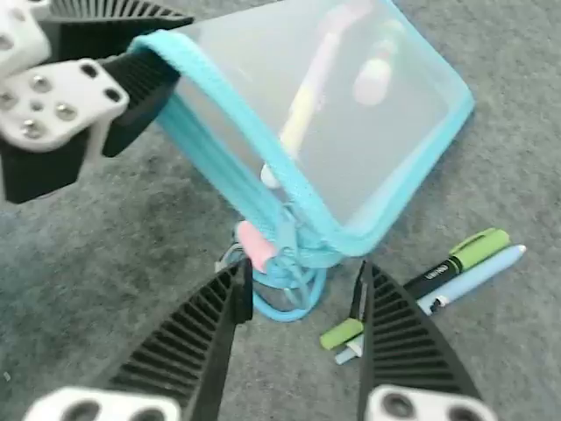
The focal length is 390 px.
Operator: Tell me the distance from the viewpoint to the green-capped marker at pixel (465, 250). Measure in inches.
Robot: approx. 10.0 in
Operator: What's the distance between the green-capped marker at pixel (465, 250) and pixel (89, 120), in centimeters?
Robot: approx. 22.6 cm
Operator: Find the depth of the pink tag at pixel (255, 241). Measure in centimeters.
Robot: approx. 20.1 cm
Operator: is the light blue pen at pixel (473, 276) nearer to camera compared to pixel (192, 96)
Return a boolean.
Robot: false
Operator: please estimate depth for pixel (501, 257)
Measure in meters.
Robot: approx. 0.259 m
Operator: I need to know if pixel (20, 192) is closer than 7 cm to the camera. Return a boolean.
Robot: false
